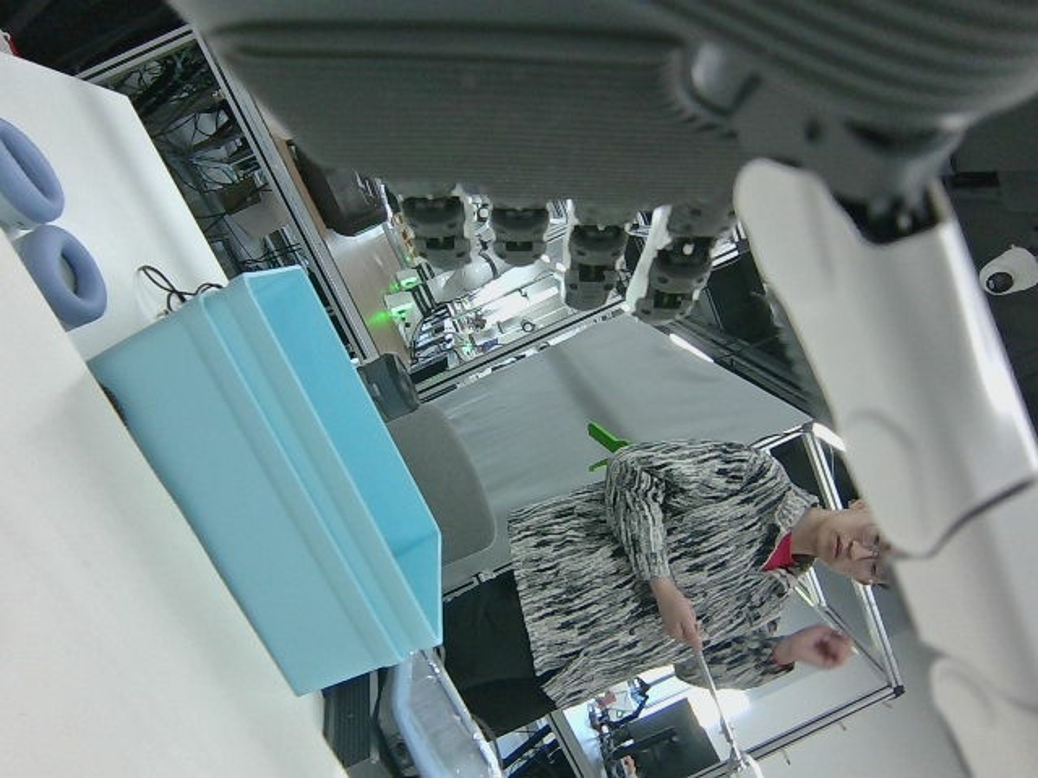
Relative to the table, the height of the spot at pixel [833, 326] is 30 cm.
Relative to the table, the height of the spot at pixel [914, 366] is 30 cm.
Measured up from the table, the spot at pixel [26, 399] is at 0 cm.
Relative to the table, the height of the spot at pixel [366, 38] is 27 cm.
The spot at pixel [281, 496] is 7 cm above the table.
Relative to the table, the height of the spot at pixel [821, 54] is 30 cm.
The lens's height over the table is 27 cm.
